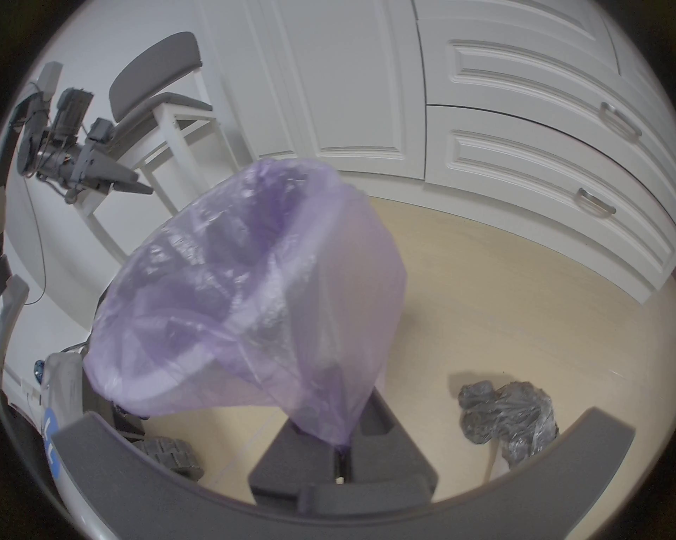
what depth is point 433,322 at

0.268 meters

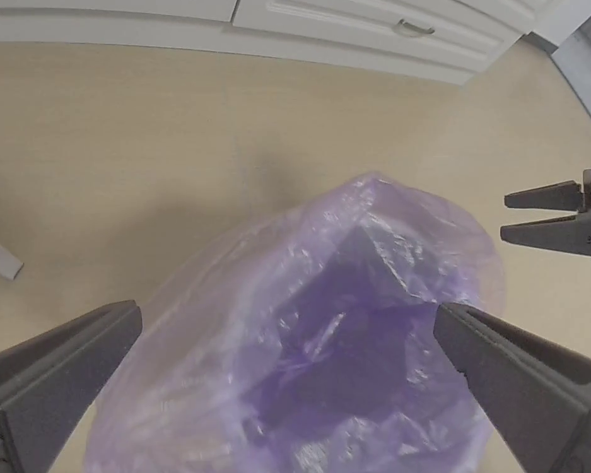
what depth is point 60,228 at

0.369 meters

